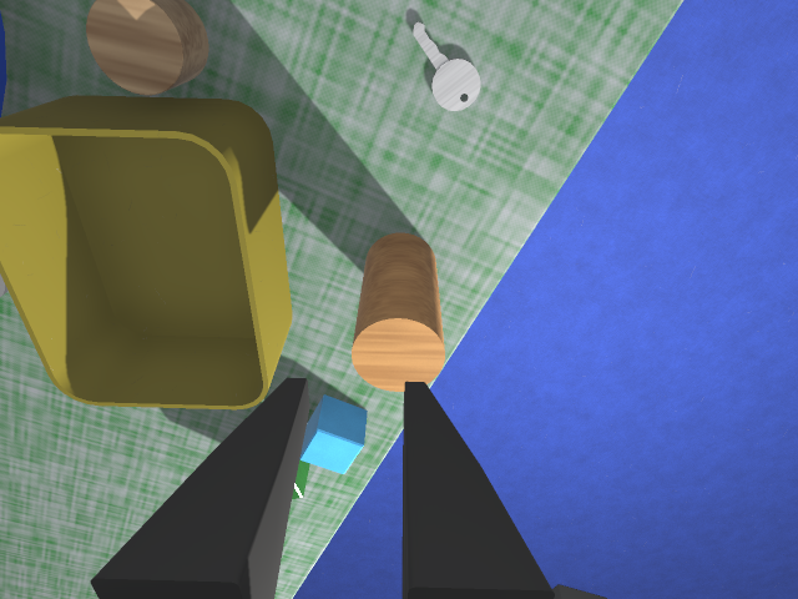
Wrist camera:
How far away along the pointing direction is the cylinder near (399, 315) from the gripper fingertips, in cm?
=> 7.5 centimeters along the approach axis.
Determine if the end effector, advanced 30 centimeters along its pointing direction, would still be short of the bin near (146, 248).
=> no
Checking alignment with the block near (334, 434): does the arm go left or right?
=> Left, I think.
